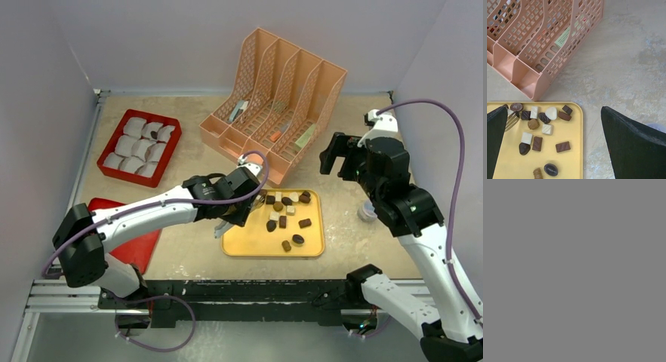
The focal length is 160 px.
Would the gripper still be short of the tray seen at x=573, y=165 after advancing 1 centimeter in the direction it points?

Yes.

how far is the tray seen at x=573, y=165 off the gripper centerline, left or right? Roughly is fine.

Right 5 centimeters.

